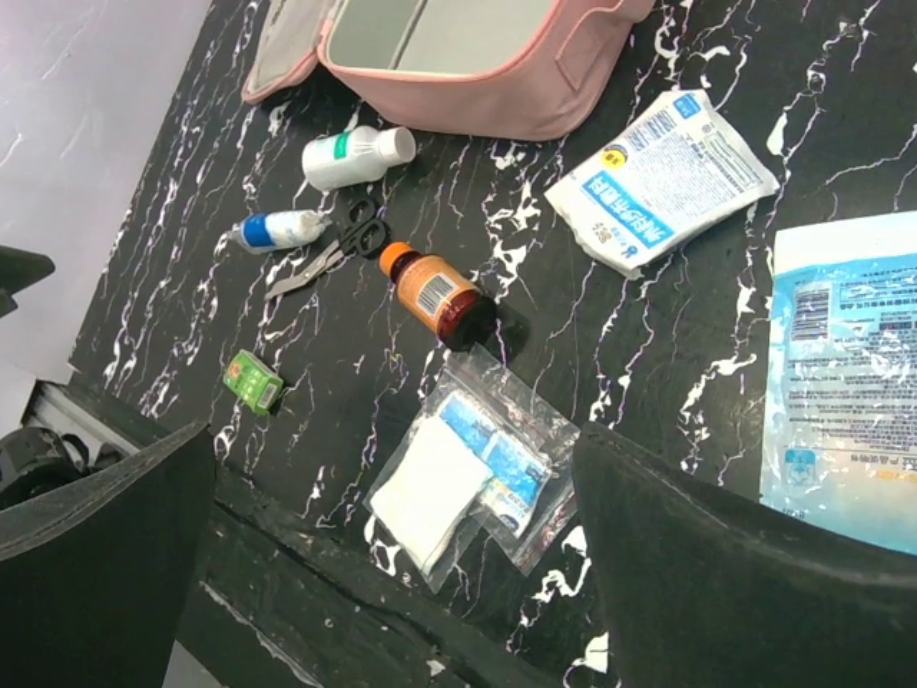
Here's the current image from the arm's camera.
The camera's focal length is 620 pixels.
Starting from the small green packet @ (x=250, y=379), which way in the image do you go to reach the scissors: up or down?

up

To place the orange-capped bottle at the small green packet, which direction across the image would it travel, left or right?

left

Fingers open to 0.072 metres. Is the orange-capped bottle narrow enough for them? (Y/N)

Y

the spot where the scissors @ (x=363, y=237) is: what camera-relative move (left/right, up/down, forward/back) gets the orange-capped bottle @ (x=443, y=300) there?

0.061 metres left, 0.065 metres up, 0.126 metres forward

